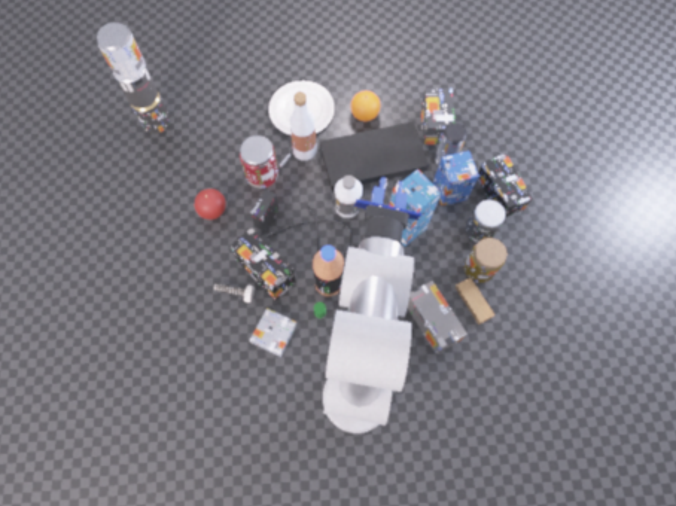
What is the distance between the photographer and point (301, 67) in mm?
1563

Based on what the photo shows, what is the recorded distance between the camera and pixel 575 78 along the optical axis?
61.25 inches

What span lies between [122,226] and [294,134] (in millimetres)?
480

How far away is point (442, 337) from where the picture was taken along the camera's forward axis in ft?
4.053

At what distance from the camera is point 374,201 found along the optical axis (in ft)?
3.639

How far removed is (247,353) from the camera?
1.292m

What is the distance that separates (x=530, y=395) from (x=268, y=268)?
635 mm

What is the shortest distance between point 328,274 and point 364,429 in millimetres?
331

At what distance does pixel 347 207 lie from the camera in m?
1.354

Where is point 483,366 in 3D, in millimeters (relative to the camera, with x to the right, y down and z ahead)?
(322, 252, 1287)

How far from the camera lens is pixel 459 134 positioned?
1.338 metres

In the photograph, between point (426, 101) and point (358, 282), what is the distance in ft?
2.100

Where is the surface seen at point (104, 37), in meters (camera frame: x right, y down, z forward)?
(-0.494, -0.457, 1.188)

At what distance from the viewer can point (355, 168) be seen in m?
1.423

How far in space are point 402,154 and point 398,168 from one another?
0.145 feet

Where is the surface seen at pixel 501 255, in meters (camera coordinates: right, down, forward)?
(0.355, 0.004, 1.258)

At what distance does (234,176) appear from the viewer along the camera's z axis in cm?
144.6

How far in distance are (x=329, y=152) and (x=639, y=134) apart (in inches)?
31.61
